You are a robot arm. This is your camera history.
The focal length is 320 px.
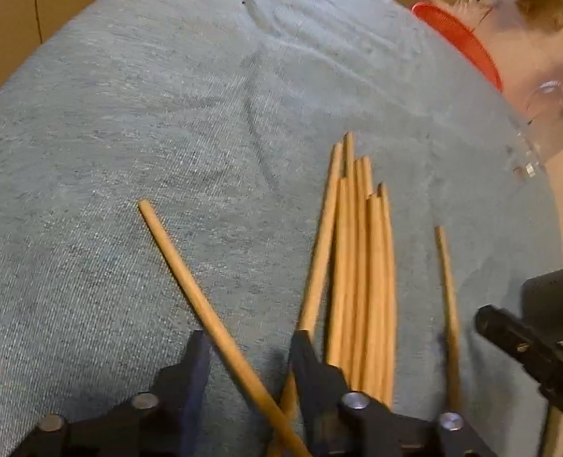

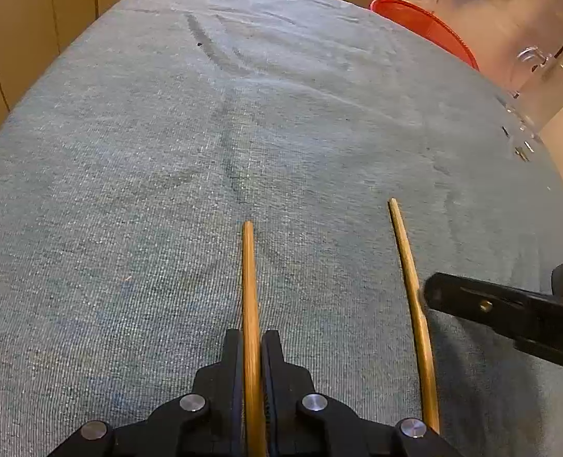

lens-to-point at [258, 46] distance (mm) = 248
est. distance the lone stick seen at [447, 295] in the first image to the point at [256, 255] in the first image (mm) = 144
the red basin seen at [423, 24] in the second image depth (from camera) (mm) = 760
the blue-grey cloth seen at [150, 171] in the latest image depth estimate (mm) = 152
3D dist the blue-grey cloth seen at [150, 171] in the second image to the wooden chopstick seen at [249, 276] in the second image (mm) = 75
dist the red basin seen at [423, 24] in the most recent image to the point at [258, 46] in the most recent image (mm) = 838
